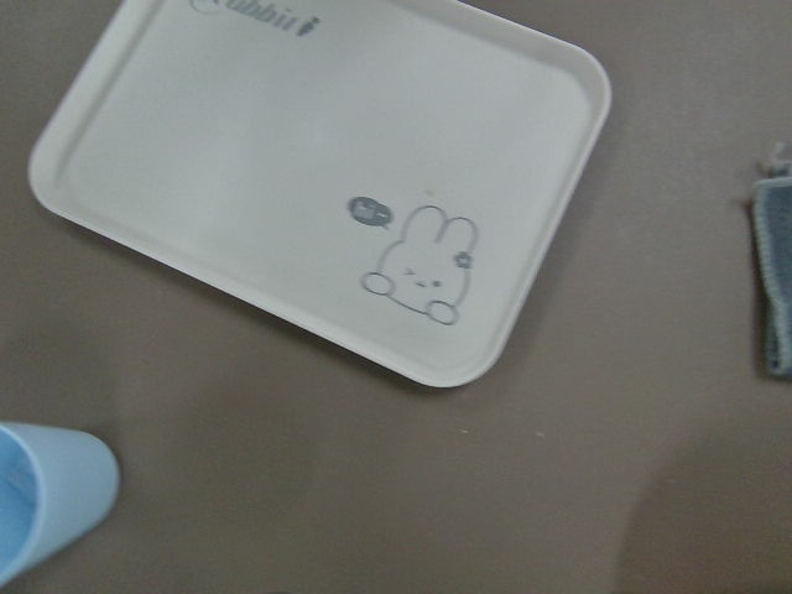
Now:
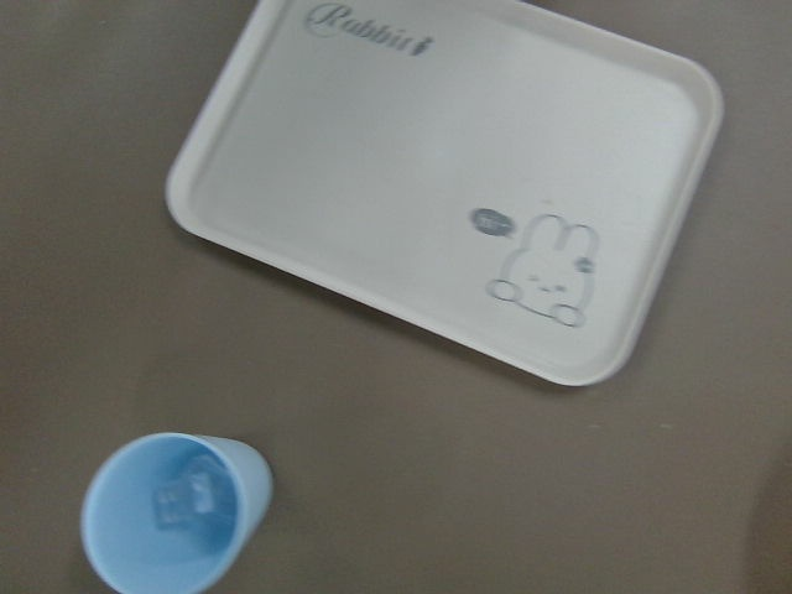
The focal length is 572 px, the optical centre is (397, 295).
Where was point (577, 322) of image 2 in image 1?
[451, 319]
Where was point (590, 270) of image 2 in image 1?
[469, 265]
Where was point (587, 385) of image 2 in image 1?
[456, 387]
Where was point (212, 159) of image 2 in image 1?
[82, 137]
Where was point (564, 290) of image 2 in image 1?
[440, 285]
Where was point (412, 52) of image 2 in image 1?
[298, 32]
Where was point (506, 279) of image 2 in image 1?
[381, 272]
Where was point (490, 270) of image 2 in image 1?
[365, 262]
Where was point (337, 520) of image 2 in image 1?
[187, 521]
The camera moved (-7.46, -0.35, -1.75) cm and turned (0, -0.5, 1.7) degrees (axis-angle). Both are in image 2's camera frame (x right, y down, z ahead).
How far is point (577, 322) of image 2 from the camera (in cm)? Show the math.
Match in image 1: (451, 319)
Lens distortion: small
Corrected for the turn = (451, 319) rotated by (0, 0.5, -1.7) degrees = (457, 317)
Disparity in x = 457 - 577 = -120 px
Pixels from centre = 457 - 397 = 60 px
Depth = (focal length * move right - pixels from centre * move ahead) / disparity = (572 * (-7.46) - 60 * (-1.75)) / (-120) = (-4267.12 - (-105)) / (-120) = -4162.12 / (-120) = 34.7 cm
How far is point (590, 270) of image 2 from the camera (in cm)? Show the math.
Match in image 1: (469, 265)
Lens distortion: small
Corrected for the turn = (469, 265) rotated by (0, 0.5, -1.7) degrees = (473, 263)
Disparity in x = 473 - 590 = -117 px
Pixels from centre = 473 - 397 = 76 px
Depth = (focal length * move right - pixels from centre * move ahead) / disparity = (572 * (-7.46) - 76 * (-1.75)) / (-117) = (-4267.12 - (-133)) / (-117) = -4134.12 / (-117) = 35.3 cm
